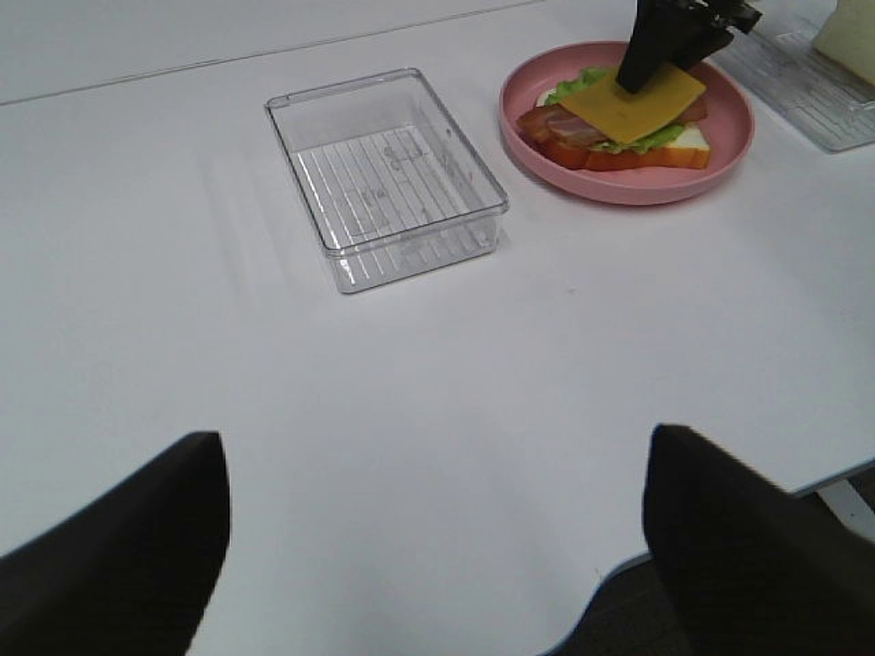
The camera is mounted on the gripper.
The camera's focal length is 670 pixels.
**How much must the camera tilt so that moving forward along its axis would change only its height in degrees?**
38°

